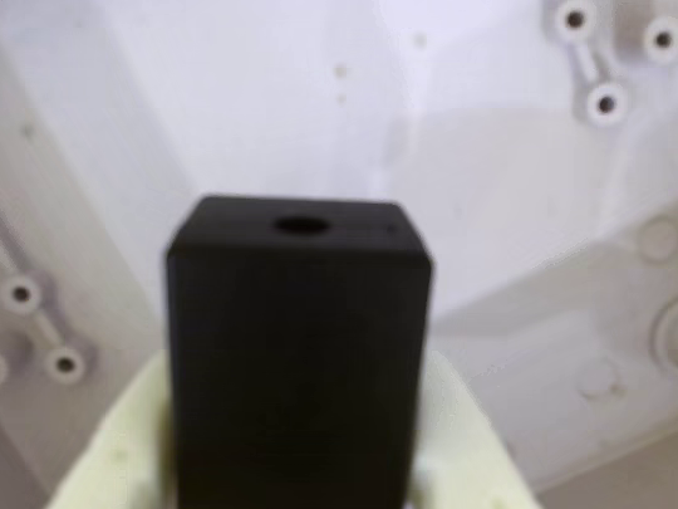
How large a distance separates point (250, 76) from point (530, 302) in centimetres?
5.9

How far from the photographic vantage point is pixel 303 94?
0.558ft

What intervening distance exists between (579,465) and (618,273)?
0.034m

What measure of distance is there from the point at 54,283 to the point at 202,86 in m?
0.039

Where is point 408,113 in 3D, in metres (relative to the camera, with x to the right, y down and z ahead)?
(0.011, -0.023, 0.171)

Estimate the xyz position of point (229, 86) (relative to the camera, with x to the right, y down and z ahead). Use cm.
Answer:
(-1.7, -2.7, 16.9)

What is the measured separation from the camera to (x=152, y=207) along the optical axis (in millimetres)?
173

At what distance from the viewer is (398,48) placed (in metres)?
0.169

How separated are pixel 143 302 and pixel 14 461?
3.4cm

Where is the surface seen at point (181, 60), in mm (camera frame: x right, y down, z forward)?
(-24, -30, 168)

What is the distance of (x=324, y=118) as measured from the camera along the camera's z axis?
0.561ft

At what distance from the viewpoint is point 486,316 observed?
7.07 inches

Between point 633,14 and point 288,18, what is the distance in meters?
0.054

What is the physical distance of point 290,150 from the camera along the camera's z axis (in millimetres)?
172

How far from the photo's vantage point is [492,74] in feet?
0.561

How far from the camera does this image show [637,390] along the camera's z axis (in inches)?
7.19

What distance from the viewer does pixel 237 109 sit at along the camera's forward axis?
6.70 inches
